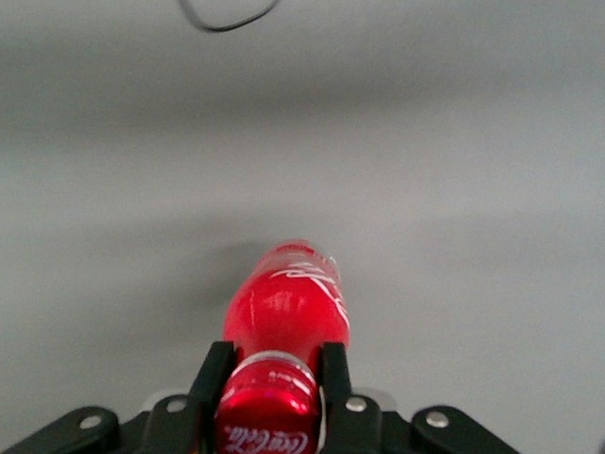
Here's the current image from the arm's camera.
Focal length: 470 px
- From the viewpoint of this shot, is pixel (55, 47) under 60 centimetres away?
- Yes
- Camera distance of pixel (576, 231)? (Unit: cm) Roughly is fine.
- 45 centimetres
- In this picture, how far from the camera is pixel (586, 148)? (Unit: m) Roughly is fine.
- 0.43 metres
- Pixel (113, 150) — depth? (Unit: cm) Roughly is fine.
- 41 centimetres
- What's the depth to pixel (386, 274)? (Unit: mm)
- 448 millimetres
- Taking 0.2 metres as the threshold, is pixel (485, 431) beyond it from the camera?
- No
